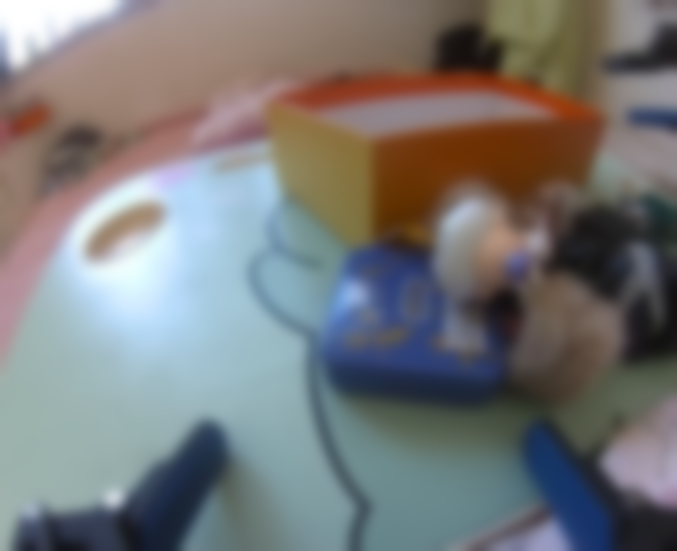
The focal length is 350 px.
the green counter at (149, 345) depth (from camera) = 13.7cm
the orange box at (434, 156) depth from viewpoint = 14.4cm
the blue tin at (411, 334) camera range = 10.6cm
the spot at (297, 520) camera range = 8.1cm
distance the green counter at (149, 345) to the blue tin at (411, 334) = 11.2cm
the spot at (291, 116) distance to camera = 17.8cm
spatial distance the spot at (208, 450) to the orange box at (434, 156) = 13.8cm
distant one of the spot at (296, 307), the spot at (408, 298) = the spot at (296, 307)
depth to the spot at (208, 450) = 7.4cm
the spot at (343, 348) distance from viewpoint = 10.5cm
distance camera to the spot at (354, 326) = 11.0cm
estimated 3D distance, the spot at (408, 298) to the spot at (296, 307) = 5.1cm
